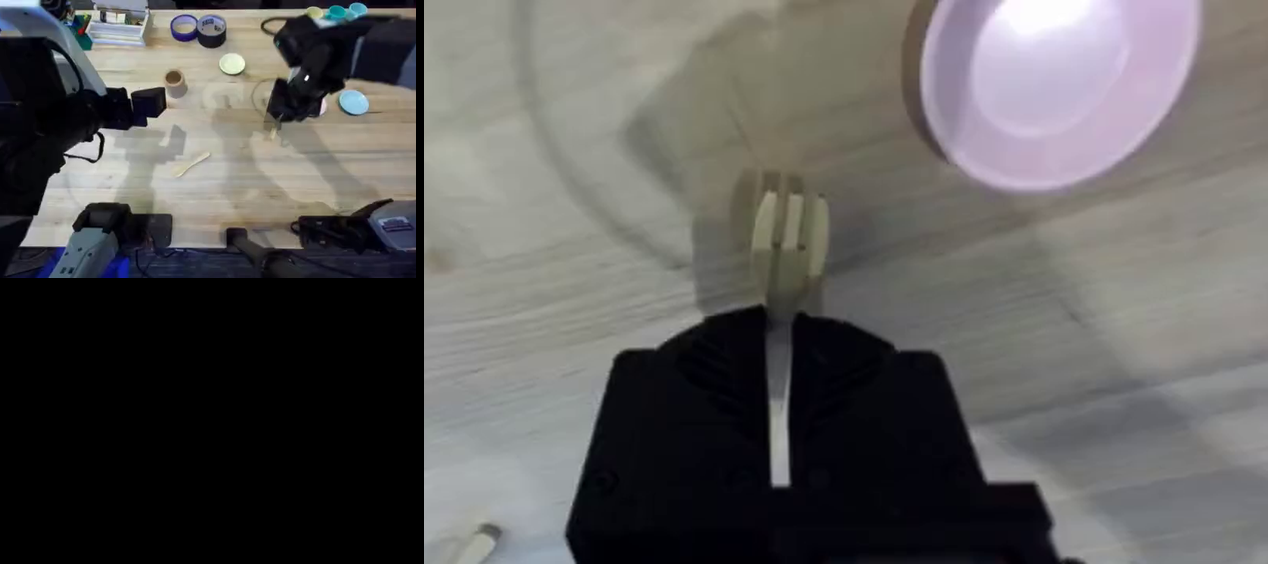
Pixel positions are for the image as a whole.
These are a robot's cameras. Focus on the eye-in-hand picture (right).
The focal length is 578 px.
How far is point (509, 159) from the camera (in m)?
0.202
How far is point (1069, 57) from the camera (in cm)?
17.6
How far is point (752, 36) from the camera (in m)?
0.180
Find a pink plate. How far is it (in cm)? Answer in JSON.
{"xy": [1056, 82], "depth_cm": 18.0}
